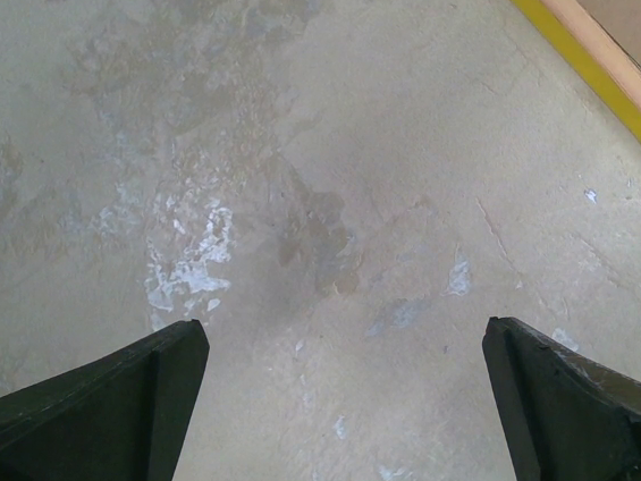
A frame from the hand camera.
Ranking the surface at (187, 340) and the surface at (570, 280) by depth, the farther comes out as the surface at (570, 280).
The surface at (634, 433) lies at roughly 6.8 cm from the camera.
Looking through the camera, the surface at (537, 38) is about 25.8 cm away.
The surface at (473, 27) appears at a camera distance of 26.0 cm.
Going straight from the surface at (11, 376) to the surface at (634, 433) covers 30.9 cm.
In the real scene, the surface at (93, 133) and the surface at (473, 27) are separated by 21.4 cm, point to point.
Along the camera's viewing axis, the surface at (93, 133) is 27.8 cm out.
